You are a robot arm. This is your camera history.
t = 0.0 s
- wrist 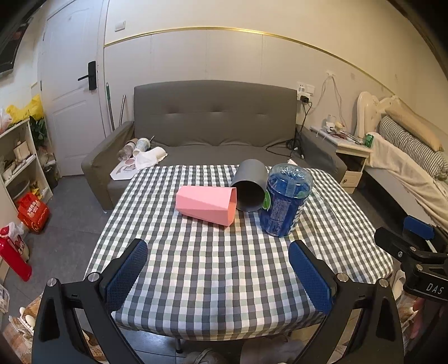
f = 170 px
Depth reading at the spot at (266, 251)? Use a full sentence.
The distance between the lens and the spot at (266, 251) is 24.9 cm.
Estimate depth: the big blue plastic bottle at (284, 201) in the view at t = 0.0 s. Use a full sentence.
The depth of the big blue plastic bottle at (284, 201) in the view at t = 0.0 s is 22.9 cm.
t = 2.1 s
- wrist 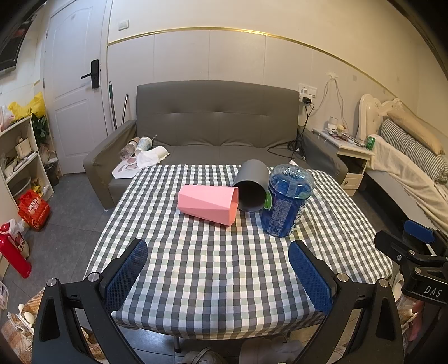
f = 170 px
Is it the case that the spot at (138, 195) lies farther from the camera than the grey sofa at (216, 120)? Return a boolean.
False
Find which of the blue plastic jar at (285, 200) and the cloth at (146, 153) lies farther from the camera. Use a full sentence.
Of the pair the blue plastic jar at (285, 200) and the cloth at (146, 153), the one farther out is the cloth.
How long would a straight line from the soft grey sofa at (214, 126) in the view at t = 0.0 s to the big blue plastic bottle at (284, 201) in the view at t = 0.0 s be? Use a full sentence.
The direct distance between the soft grey sofa at (214, 126) in the view at t = 0.0 s and the big blue plastic bottle at (284, 201) in the view at t = 0.0 s works out to 96.4 cm.
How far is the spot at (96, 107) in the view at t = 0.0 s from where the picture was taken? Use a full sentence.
The depth of the spot at (96, 107) in the view at t = 0.0 s is 101.8 cm.
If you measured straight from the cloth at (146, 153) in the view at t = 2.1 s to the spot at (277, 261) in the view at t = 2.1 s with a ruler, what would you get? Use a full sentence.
As the crow flies, the cloth at (146, 153) in the view at t = 2.1 s to the spot at (277, 261) in the view at t = 2.1 s is 88.3 cm.
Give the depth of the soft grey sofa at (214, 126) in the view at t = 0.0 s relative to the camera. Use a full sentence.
The soft grey sofa at (214, 126) in the view at t = 0.0 s is at a depth of 107.7 cm.
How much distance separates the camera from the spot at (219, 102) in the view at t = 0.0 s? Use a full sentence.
The depth of the spot at (219, 102) in the view at t = 0.0 s is 101.4 cm.
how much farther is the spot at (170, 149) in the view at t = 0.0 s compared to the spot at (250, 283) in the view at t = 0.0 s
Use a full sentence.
Relative to the spot at (250, 283) in the view at t = 0.0 s, the spot at (170, 149) in the view at t = 0.0 s is further back by 85.1 cm.
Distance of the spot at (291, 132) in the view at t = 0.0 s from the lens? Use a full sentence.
From where the picture was taken, the spot at (291, 132) in the view at t = 0.0 s is about 110.9 cm away.
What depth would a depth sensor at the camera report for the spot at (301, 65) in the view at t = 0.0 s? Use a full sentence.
The distance between the lens and the spot at (301, 65) in the view at t = 0.0 s is 93.1 cm.
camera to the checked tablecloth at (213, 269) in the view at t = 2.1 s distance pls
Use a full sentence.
The checked tablecloth at (213, 269) in the view at t = 2.1 s has a depth from the camera of 22.3 cm.
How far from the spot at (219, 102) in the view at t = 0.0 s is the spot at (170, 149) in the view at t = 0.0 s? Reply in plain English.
Straight-line distance, the spot at (170, 149) in the view at t = 0.0 s to the spot at (219, 102) in the view at t = 0.0 s: 43.7 cm.
